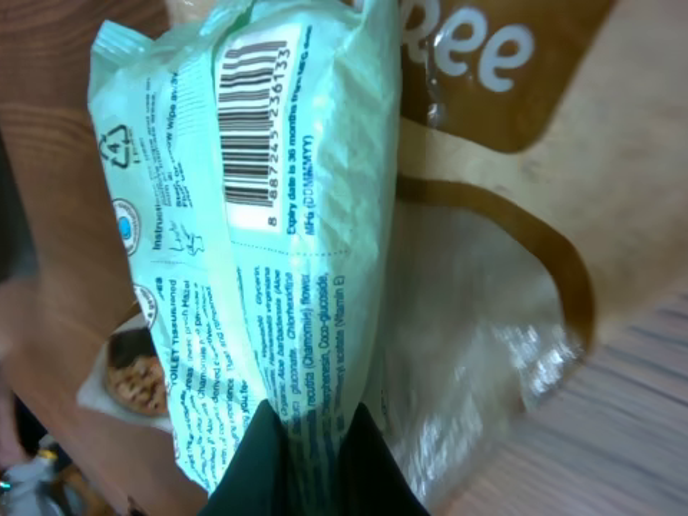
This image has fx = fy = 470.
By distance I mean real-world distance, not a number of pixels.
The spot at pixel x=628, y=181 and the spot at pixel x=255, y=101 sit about 7.7 centimetres from each other.
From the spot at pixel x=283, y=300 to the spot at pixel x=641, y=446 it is 9.7 centimetres.
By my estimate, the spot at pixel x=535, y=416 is 12.8 centimetres from the camera.
